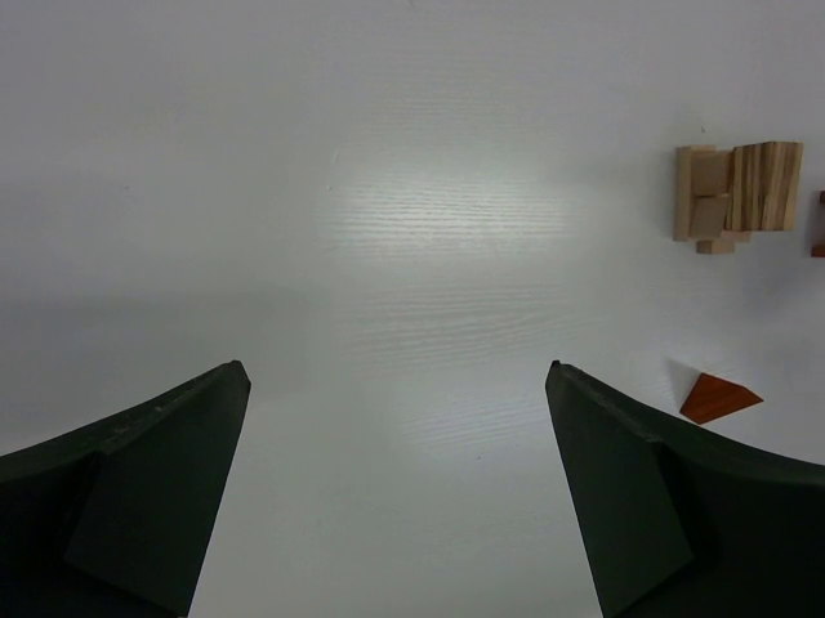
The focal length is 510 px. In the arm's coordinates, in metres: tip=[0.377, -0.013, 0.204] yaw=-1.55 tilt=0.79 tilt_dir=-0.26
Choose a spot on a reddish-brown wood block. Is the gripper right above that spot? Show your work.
Reddish-brown wood block: pixel (714, 398)
Spot straight below the gripper: (324, 304)
Gap right in the image ≈ 0.327 m
Gap up in the image ≈ -0.091 m
Image right, in the arm's axes = (cos(yaw), sin(yaw)) = (cos(-1.55), sin(-1.55)) = (0.021, -1.000)
Image up, in the arm's axes = (-sin(yaw), cos(yaw)) = (1.000, 0.021)
Move = gap right × image right + gap up × image up = 0.327 × (0.021, -1.000) + (-0.091) × (1.000, 0.021) = (-0.084, -0.329) m
Goal = tip + move = (0.377, -0.013) + (-0.084, -0.329) = (0.293, -0.342) m
Distance to move = √((-0.084)² + (-0.329)²) = 0.340 m
Lined up (within 0.02 m)? 0.340 ≥ 0.02, so no
